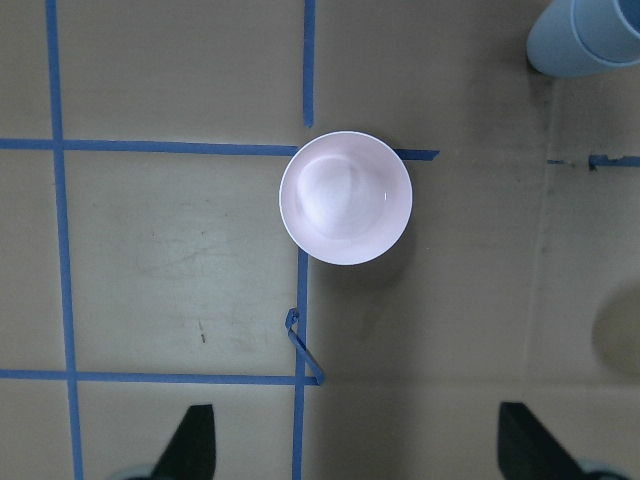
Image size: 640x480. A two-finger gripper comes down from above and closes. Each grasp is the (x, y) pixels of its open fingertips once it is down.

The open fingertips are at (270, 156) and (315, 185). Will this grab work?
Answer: Yes

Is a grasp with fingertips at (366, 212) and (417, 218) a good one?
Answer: Yes

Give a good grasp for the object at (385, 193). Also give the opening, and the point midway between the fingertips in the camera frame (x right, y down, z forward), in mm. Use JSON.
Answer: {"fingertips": [[361, 186], [408, 157]], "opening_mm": 51, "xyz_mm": [57, -64, 436]}

